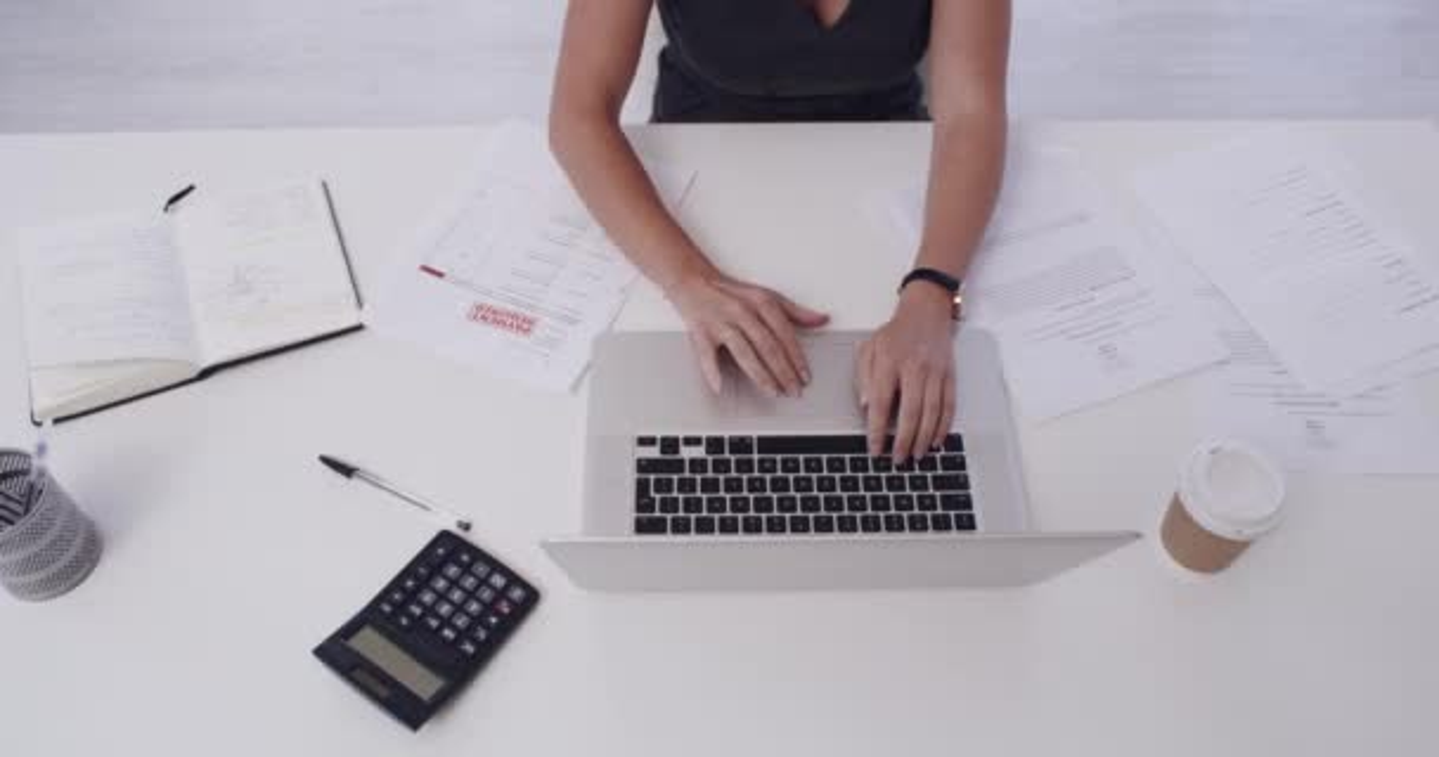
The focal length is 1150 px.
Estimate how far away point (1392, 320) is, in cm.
96.2
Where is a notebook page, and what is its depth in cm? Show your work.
Location: (263, 270)
Edges: (181, 206), (339, 330)
Size in the image = sqrt((339 - 181)**2 + (330 - 206)**2) = 201 px
True size ~ 17.7 cm
Depth = focal length * true size / size in the image = 1150 * 17.7 / 201 = 101.3 cm
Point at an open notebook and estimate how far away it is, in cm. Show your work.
Location: (178, 294)
Edges: (27, 337), (341, 247)
Size in the image = sqrt((341 - 27)**2 + (337 - 247)**2) = 327 px
True size ~ 28.3 cm
Depth = focal length * true size / size in the image = 1150 * 28.3 / 327 = 99.5 cm
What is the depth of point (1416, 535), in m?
0.858
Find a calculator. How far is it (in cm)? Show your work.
Location: (429, 628)
Edges: (356, 687), (507, 568)
Size in the image = sqrt((507 - 356)**2 + (687 - 568)**2) = 192 px
True size ~ 13.7 cm
Depth = focal length * true size / size in the image = 1150 * 13.7 / 192 = 82.1 cm
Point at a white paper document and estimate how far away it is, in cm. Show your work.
Location: (1070, 292)
Edges: (921, 188), (1156, 382)
Size in the image = sqrt((1156 - 921)**2 + (382 - 188)**2) = 305 px
True size ~ 26.2 cm
Depth = focal length * true size / size in the image = 1150 * 26.2 / 305 = 98.8 cm
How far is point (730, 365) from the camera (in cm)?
94.5
